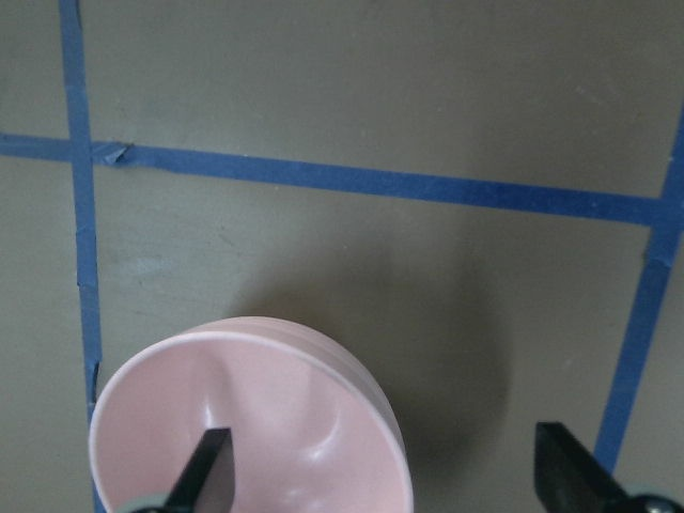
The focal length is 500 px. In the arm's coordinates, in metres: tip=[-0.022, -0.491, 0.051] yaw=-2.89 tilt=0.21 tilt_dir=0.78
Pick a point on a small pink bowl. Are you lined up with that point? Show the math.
Small pink bowl: at (310, 417)
Where the gripper would land: (382, 430)
Offset right in the image ≈ -0.037 m
Offset up in the image ≈ -0.024 m, ignoring height (the point only appears above the landing spot because of the viewpoint)
Image right, in the arm's axes = (cos(yaw), sin(yaw)) = (cos(-2.89), sin(-2.89)) = (-0.969, -0.249)
Image up, in the arm's axes = (-sin(yaw), cos(yaw)) = (0.249, -0.969)
Move = offset right × image right + offset up × image up = -0.037 × (-0.969, -0.249) + (-0.024) × (0.249, -0.969) = (0.030, 0.032) m
New position = tip + move = (-0.022, -0.491) + (0.030, 0.032) = (0.008, -0.459) m
Length of the move = √(0.030² + 0.032²) = 0.044 m
Lined up (within 0.02 m)? 0.044 ≥ 0.02, so no
